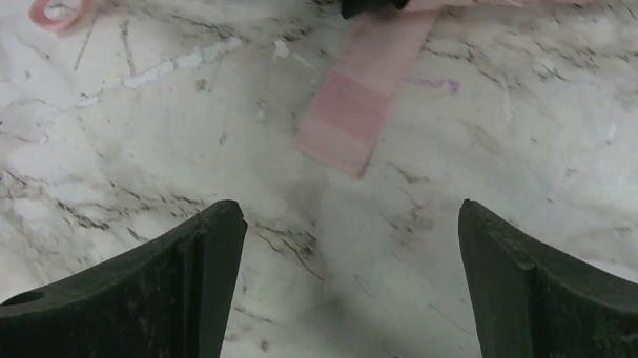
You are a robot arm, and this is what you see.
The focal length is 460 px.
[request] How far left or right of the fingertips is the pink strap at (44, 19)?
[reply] 0.147 m left.
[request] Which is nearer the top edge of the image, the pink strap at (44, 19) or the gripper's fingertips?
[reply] The pink strap at (44, 19).
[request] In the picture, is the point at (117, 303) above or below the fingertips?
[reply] Below.
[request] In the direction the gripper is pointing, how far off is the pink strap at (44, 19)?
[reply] 0.106 m.
